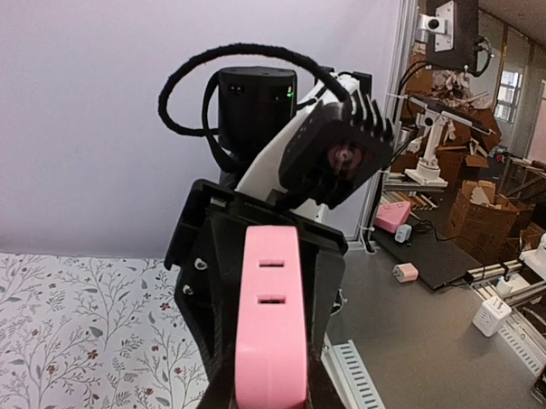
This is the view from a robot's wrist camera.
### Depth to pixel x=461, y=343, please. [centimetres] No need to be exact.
Approx. 47 cm.

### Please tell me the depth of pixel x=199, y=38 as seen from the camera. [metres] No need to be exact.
Approx. 0.53 m.

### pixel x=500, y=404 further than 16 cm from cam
Yes.

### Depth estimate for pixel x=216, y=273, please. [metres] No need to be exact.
Approx. 0.13 m.

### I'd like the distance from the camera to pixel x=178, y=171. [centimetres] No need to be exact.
Approx. 63 cm.

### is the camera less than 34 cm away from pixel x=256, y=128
Yes.

